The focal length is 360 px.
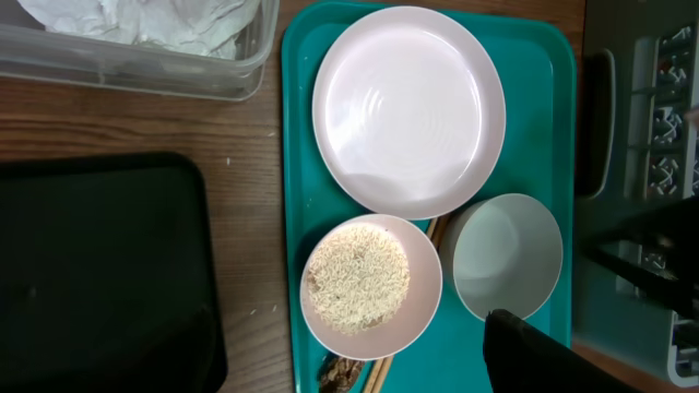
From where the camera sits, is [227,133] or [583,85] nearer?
[227,133]

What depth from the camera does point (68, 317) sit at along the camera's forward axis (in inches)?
10.47

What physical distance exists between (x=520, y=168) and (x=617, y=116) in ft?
0.356

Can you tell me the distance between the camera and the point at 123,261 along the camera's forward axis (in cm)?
27.4

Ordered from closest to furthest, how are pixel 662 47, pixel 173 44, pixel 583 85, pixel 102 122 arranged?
pixel 173 44 → pixel 102 122 → pixel 662 47 → pixel 583 85

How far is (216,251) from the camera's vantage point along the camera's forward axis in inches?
11.68

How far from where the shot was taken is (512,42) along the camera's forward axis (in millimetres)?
360

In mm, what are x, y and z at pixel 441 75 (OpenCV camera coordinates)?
(86, -115, 333)

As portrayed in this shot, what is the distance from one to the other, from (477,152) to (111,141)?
0.316 m

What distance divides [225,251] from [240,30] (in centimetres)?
17.5

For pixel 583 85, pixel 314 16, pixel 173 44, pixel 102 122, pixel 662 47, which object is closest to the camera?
pixel 173 44

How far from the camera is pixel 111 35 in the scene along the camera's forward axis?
236 millimetres

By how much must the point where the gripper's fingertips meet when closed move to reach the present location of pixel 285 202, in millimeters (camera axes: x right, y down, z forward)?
(-54, -29, 204)

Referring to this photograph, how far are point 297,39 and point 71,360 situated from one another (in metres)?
0.309

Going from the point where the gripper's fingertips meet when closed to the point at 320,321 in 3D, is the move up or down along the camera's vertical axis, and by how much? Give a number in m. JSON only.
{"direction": "down", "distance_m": 0.071}

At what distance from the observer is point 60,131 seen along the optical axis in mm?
260

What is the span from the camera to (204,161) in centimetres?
28.9

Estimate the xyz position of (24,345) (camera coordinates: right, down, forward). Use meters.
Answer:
(-0.240, 0.109, 0.260)

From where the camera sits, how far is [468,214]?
1.084 ft

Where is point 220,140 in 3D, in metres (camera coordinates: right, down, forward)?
(-0.107, -0.047, 0.291)

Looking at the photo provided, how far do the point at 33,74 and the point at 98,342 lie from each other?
0.669 feet

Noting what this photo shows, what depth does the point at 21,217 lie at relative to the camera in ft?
0.833

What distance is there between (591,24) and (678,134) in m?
0.155

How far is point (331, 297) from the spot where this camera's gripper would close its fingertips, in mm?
219

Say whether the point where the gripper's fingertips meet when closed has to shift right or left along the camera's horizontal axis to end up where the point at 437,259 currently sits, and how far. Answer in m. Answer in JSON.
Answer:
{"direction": "right", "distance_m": 0.074}

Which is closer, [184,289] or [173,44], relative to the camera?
[173,44]

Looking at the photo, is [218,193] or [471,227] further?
[471,227]
